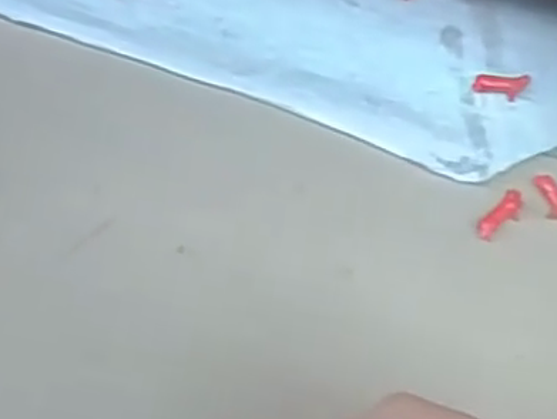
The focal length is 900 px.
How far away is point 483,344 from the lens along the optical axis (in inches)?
13.66

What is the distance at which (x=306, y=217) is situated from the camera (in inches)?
14.78

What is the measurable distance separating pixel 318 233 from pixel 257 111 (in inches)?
2.38

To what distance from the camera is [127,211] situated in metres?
0.387

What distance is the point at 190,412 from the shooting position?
35.9cm

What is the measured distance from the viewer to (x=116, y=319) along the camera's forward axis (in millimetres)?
372

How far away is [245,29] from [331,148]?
0.067m

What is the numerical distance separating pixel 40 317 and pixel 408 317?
0.145 metres

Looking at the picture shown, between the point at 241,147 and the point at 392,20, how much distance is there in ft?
0.280

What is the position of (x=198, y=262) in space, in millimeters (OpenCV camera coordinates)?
(-32, 21, 377)

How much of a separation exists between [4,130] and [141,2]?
8.1 cm

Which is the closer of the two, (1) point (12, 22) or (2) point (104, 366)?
(2) point (104, 366)

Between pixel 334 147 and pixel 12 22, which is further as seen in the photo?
pixel 12 22

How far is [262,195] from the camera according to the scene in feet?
1.248

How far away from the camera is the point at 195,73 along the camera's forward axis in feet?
1.306

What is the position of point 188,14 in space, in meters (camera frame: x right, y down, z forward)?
(-0.040, -0.087, 0.403)

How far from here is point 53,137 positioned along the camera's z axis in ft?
1.305

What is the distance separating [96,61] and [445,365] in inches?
7.93

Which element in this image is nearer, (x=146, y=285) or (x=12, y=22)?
(x=146, y=285)

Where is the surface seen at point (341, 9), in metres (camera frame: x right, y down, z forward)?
(0.027, -0.088, 0.390)

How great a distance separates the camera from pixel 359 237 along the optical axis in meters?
0.367
